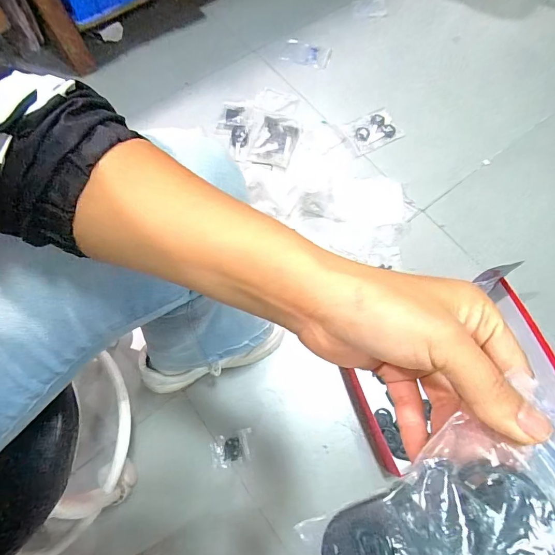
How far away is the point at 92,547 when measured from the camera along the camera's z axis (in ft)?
1.753

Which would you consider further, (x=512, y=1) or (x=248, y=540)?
(x=512, y=1)

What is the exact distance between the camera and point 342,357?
0.590ft

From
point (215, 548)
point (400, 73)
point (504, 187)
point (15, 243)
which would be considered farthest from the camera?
point (400, 73)

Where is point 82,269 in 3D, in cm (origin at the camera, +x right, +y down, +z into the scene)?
(-13.2, -0.5, 24.3)

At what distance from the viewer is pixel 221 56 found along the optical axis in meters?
0.894

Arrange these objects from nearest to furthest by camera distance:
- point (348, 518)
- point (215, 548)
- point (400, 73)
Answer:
point (348, 518), point (215, 548), point (400, 73)

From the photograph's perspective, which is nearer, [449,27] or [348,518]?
[348,518]

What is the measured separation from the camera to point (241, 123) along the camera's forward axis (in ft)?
2.659

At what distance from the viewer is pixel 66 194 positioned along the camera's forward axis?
0.598 ft

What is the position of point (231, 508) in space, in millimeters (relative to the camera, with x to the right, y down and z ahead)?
(-72, 363, 566)

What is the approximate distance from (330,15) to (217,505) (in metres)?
1.132

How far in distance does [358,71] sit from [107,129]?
2.881 ft

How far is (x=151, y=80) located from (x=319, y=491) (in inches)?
38.17

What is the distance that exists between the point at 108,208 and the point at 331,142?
712 millimetres

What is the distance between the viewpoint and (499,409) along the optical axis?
0.141 meters

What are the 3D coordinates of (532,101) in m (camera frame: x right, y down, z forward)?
(0.600, -0.414, 0.845)

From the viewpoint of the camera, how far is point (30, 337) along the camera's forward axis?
0.274 meters

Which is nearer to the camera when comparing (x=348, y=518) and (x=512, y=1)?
(x=348, y=518)

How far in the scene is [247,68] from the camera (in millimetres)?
901

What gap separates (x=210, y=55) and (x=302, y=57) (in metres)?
0.227

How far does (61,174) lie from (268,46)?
0.937 metres

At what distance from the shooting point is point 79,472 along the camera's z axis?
0.570 m
